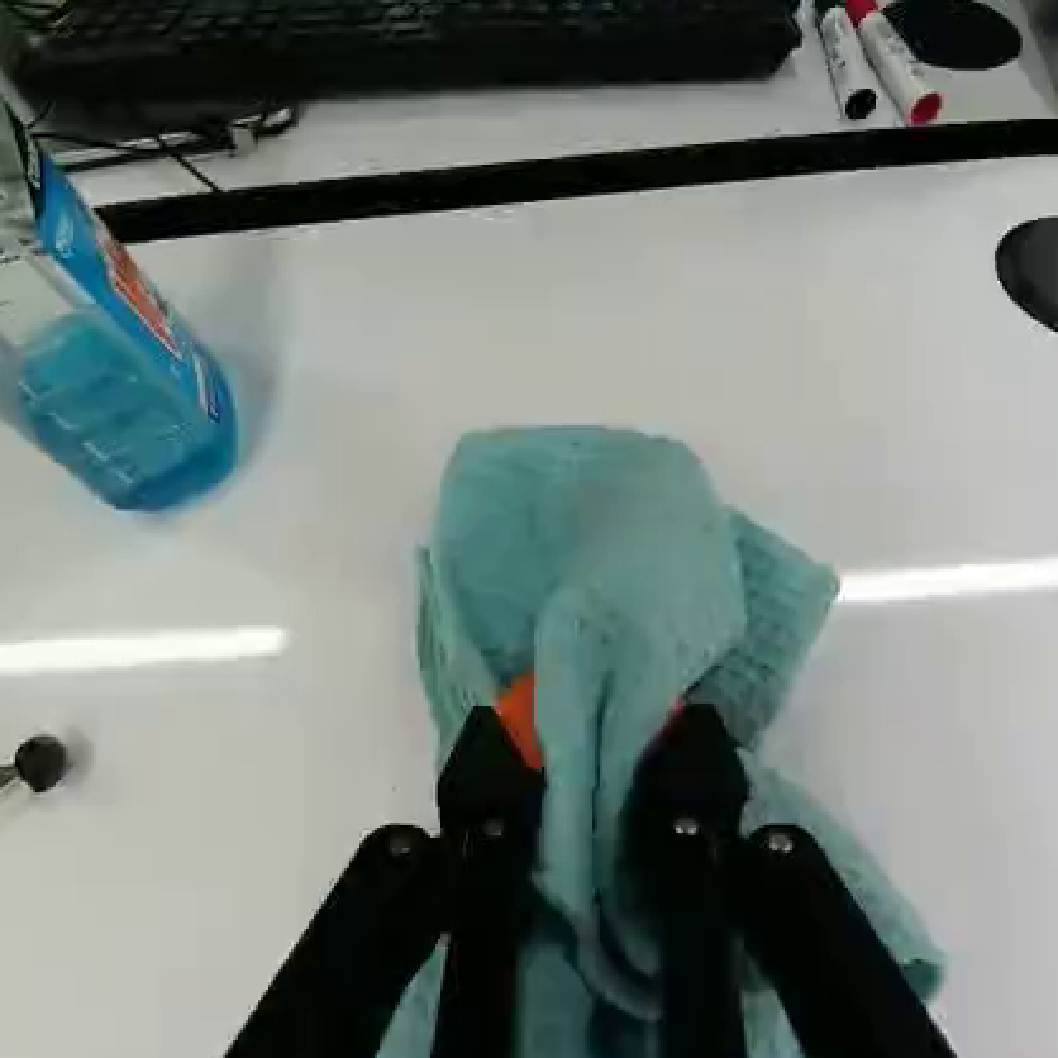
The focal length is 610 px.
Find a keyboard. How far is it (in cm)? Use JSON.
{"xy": [294, 34], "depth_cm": 33.3}
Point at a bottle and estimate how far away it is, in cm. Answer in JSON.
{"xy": [31, 297], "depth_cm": 17.4}
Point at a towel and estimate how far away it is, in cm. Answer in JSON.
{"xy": [588, 563], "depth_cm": 13.8}
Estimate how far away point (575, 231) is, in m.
0.315
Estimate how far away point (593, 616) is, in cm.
12.7
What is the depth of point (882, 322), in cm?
28.6
